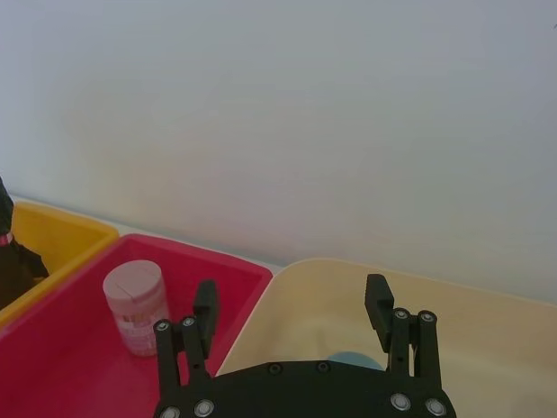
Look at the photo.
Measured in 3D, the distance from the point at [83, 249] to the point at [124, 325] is 15.6 centimetres.
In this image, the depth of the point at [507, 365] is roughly 31.9 centimetres.
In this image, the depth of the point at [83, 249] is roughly 41.5 centimetres.
